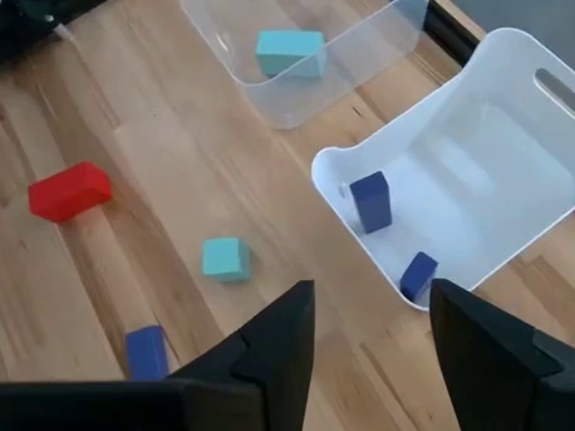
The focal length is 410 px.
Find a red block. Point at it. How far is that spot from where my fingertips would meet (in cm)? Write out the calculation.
Where the fingertips would meet: at (379, 296), depth ≈ 10.9 cm
Red block: at (75, 189), depth ≈ 36.7 cm
Ahead = object depth - fingertip depth = 36.7 - 10.9 = 25.8 cm
Right of the fingertips ≈ -25.0 cm
Down from the fingertips ≈ -5.3 cm
Total distance = √(ahead² + right² + down²) = √(25.8² + (-25.0)² + (-5.3)²) = 36.3 cm
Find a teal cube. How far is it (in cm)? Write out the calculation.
Pixel: (226, 251)
Edge pixels: (225, 238), (225, 280)
Apparent size = 280 - 238 = 42 px
True size ≈ 3.5 cm
Distance = focal length × true size / apparent size = 410 × 3.5 / 42 = 34.2 cm
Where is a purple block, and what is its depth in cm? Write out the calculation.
Pixel: (369, 189)
Edge pixels: (357, 207), (388, 197)
Apparent size = √((388 - 357)² + (207 - 197)²) = 33 px
True size ≈ 2.3 cm
Distance = focal length × true size / apparent size = 410 × 2.3 / 33 = 28.6 cm
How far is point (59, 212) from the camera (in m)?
0.378
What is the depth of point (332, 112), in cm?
39.3
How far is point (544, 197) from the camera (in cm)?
33.8
